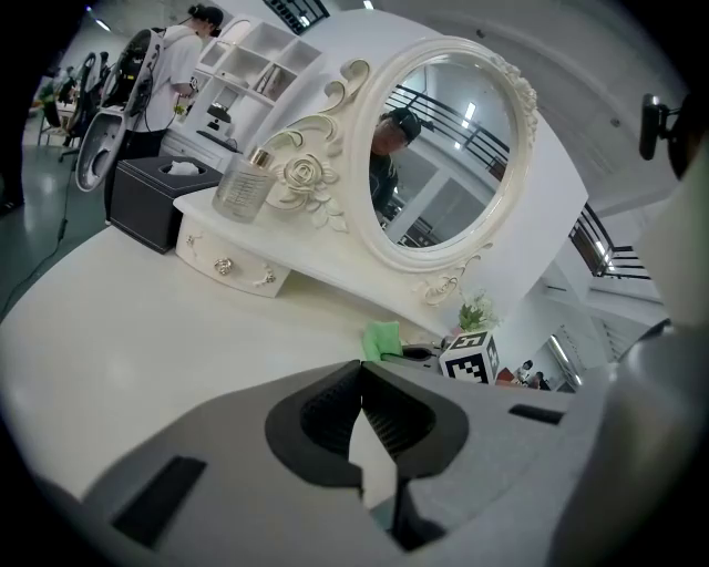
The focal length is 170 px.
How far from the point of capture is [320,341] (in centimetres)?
26.6

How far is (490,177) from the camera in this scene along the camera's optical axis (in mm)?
2103

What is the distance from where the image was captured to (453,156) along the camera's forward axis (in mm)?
2212

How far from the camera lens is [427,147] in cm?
234.8

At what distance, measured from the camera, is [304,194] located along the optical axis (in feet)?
0.90

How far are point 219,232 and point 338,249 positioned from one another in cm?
23.6

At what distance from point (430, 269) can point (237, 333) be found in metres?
0.46

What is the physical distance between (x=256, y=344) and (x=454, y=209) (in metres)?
3.38

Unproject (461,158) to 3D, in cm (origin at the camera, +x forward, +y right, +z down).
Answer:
(219.0, 177.8, -206.3)

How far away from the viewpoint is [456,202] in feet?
8.41

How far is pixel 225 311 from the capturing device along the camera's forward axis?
18.4cm

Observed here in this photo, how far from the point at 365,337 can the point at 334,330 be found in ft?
0.22

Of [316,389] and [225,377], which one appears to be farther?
[225,377]

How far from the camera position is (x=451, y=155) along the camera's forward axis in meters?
2.22

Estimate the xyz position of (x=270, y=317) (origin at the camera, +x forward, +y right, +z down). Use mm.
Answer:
(233, -129, 56)

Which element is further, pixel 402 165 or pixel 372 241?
pixel 402 165

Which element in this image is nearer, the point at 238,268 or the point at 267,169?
the point at 267,169
